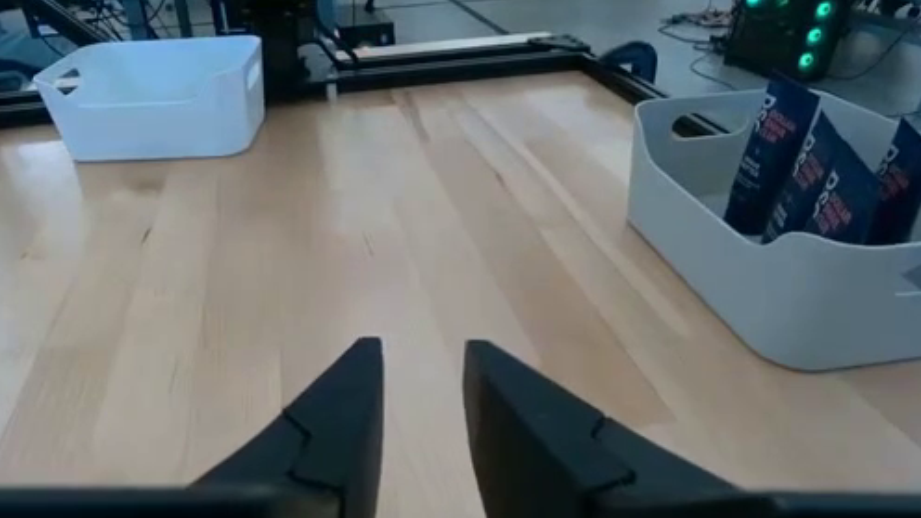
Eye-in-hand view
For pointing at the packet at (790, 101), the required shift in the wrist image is up.
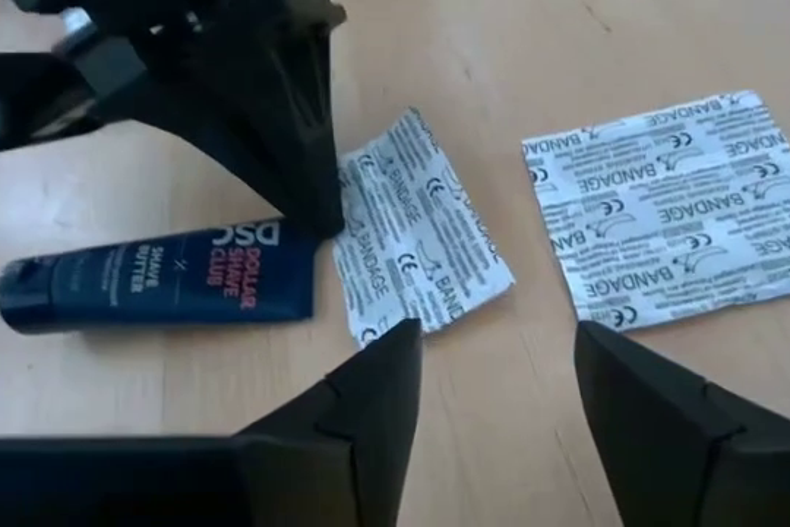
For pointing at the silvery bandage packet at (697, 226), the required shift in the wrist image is up.
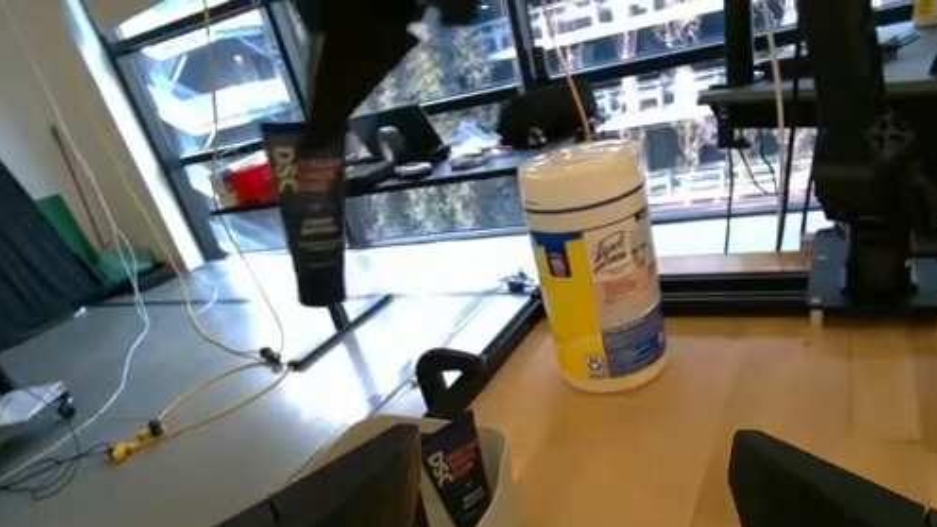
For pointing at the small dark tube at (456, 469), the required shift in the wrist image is down.
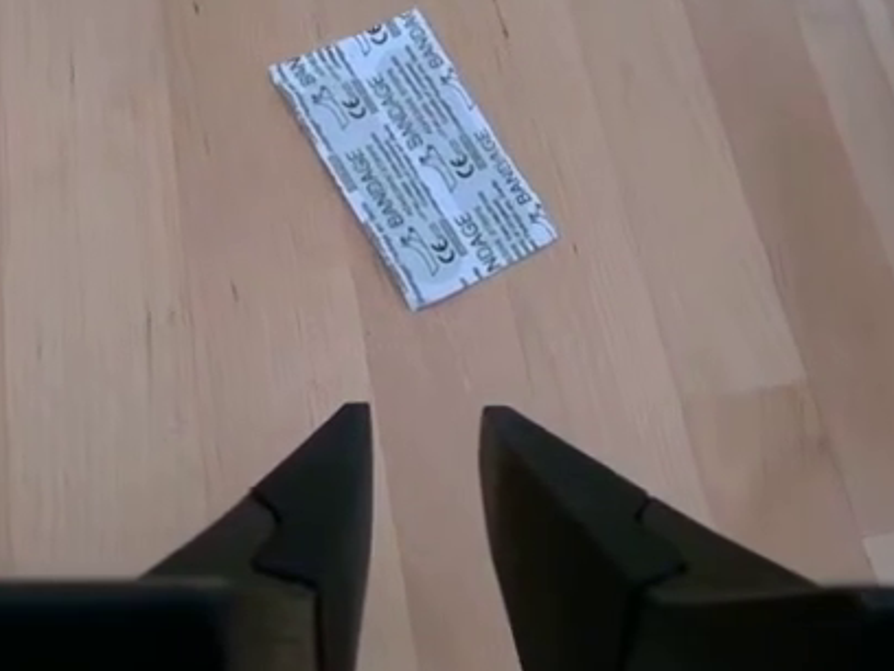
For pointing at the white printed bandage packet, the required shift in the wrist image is up.
